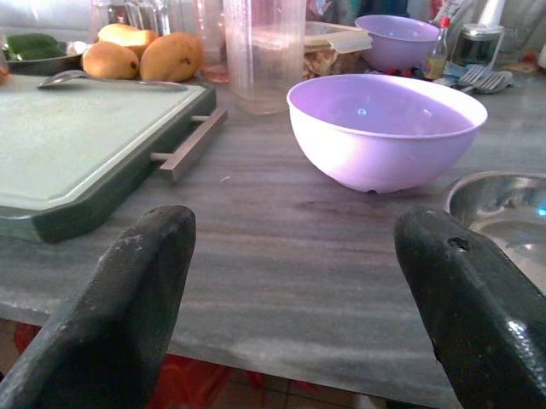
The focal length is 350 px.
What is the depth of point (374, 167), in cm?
21.4
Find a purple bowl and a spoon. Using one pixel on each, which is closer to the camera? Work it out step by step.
Purple bowl: pixel (357, 148), depth ≈ 20.7 cm
Spoon: pixel (71, 74), depth ≈ 42.7 cm
Comparison: 20.7 < 42.7
Answer: purple bowl
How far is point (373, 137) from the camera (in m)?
0.20
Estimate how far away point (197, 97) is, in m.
0.39
